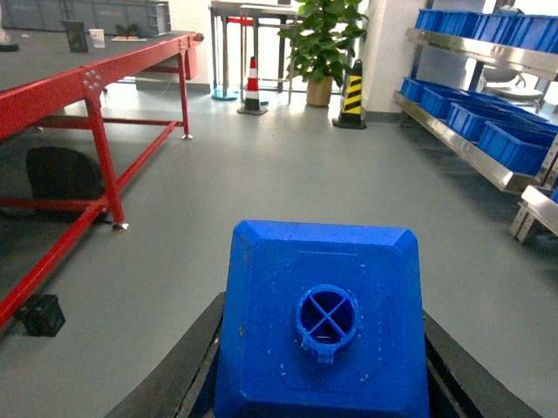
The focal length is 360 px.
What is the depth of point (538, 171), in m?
1.897
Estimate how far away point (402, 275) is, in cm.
7.3
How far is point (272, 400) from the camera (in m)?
0.062
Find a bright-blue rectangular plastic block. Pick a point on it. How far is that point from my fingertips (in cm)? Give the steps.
Where the fingertips would meet: pixel (316, 297), depth: about 10.0 cm
Bright-blue rectangular plastic block: pixel (323, 334), depth: about 6.7 cm
Forward = object depth - fingertip depth = 6.7 - 10.0 = -3.3 cm
Right of the fingertips: about -0.2 cm
Down from the fingertips: about 0.0 cm
Straight-line distance = sqrt(forward^2 + right^2 + down^2) = sqrt((-3.3)^2 + (-0.2)^2 + 0.0^2) = 3.3 cm
